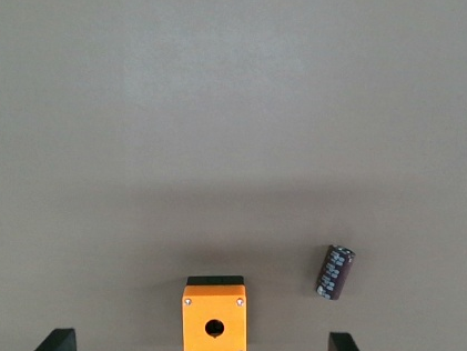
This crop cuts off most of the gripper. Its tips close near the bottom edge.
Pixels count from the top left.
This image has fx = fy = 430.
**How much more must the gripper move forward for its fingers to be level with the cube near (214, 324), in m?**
0.331 m.

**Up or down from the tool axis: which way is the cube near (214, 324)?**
Down.

